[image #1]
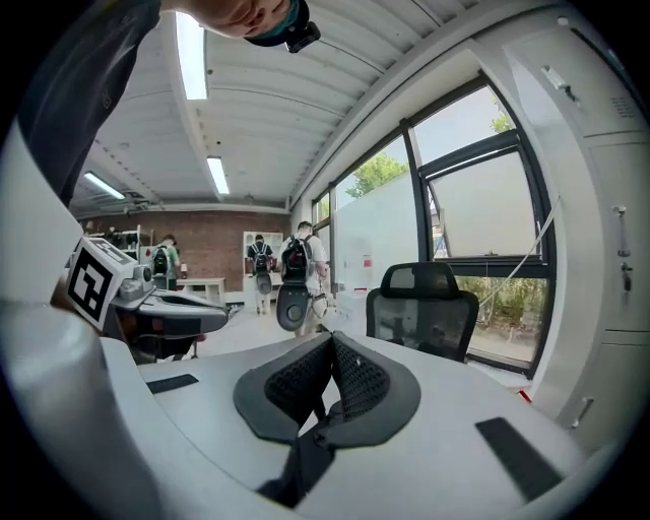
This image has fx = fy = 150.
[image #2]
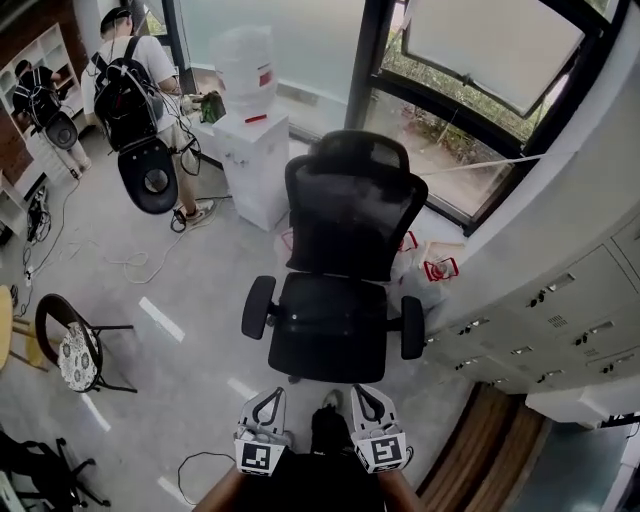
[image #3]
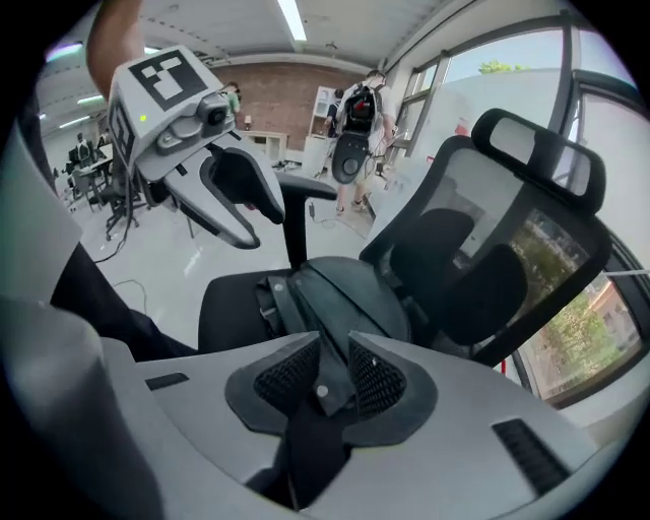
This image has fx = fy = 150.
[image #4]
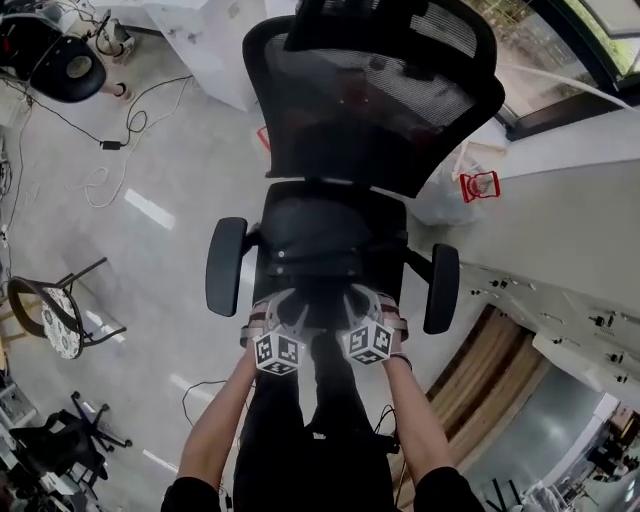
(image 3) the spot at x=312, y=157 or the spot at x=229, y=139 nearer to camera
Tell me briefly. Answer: The spot at x=229, y=139, it seems.
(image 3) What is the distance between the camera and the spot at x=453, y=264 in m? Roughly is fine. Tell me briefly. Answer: Maybe 0.3 metres.
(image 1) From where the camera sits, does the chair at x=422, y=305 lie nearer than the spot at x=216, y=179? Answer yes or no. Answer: Yes.
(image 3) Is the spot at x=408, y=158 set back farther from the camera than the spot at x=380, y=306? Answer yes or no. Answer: Yes.
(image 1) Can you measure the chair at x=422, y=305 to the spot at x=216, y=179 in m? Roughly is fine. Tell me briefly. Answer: 3.2 metres
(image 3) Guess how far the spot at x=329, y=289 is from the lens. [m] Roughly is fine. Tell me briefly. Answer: About 0.3 metres.
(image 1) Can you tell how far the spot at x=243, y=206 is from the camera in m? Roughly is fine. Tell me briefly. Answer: 3.5 metres.
